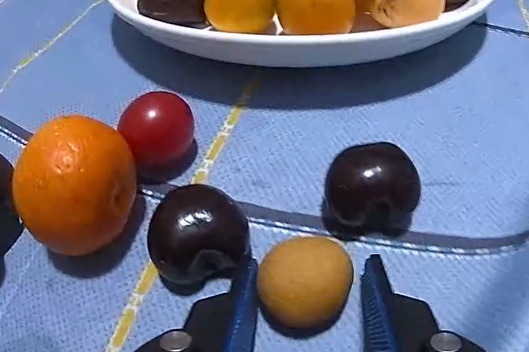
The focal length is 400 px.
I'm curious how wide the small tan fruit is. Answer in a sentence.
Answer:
The physical width of the small tan fruit comes out to 27 mm.
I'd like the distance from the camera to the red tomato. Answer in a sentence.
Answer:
Judging by eye, the red tomato is 139 mm from the camera.
